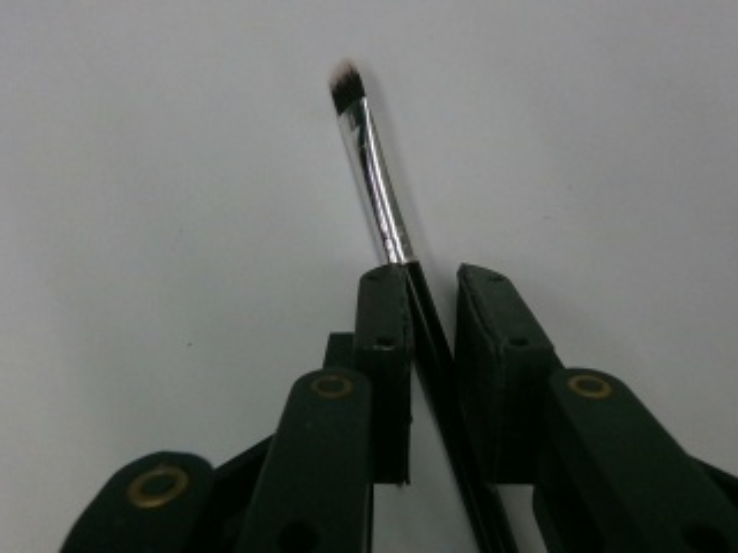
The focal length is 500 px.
The camera is separated from pixel (x=681, y=259) by 11.1 cm.
The thin brush @ (x=374, y=183) lies at roughly 11.7 cm from the camera.
Relative to the camera, pixel (x=282, y=284) sits at a depth of 11.4 cm.
The distance from the camera to pixel (x=633, y=381) comes out to 10.6 cm.
Pixel (x=247, y=229) is at a depth of 11.7 cm.
